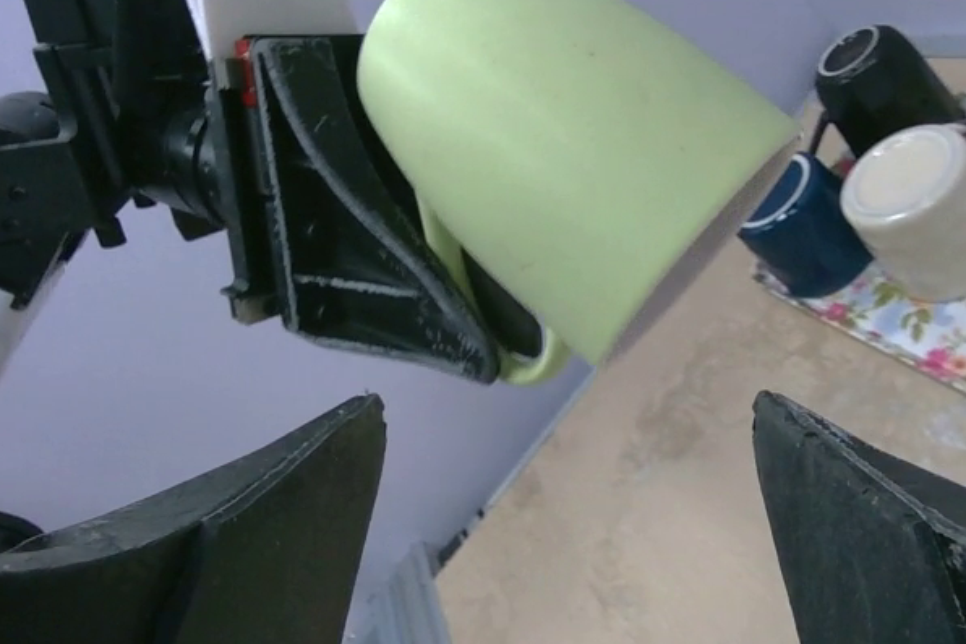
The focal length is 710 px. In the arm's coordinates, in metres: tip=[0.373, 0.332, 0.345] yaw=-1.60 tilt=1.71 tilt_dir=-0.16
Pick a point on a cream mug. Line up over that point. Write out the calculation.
Cream mug: pixel (932, 211)
Spot straight below the gripper: below the picture
Error right in the picture ~ 0.101 m
Error up in the picture ~ 0.276 m
Picture right, in the arm's axes = (cos(yaw), sin(yaw)) = (cos(-1.60), sin(-1.60)) = (-0.029, -1.000)
Picture up, in the arm's axes = (-sin(yaw), cos(yaw)) = (1.000, -0.029)
Move = error right * picture right + error up * picture up = 0.101 * (-0.029, -1.000) + 0.276 * (1.000, -0.029) = (0.273, -0.109) m
New position = tip + move = (0.373, 0.332) + (0.273, -0.109) = (0.646, 0.223) m
Length of the move = sqrt(0.273**2 + (-0.109)**2) = 0.294 m
Lined up to begin with (within 0.02 m)? 0.294 >= 0.02, so no
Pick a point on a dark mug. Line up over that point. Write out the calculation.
Dark mug: pixel (798, 232)
Spot straight below the gripper: below the picture
Error right in the picture ~ 0.026 m
Error up in the picture ~ 0.355 m
Picture right, in the arm's axes = (cos(yaw), sin(yaw)) = (cos(-1.60), sin(-1.60)) = (-0.029, -1.000)
Picture up, in the arm's axes = (-sin(yaw), cos(yaw)) = (1.000, -0.029)
Move = error right * picture right + error up * picture up = 0.026 * (-0.029, -1.000) + 0.355 * (1.000, -0.029) = (0.354, -0.036) m
New position = tip + move = (0.373, 0.332) + (0.354, -0.036) = (0.727, 0.296) m
Length of the move = sqrt(0.354**2 + (-0.036)**2) = 0.356 m
Lined up to begin with (within 0.02 m)? 0.356 >= 0.02, so no
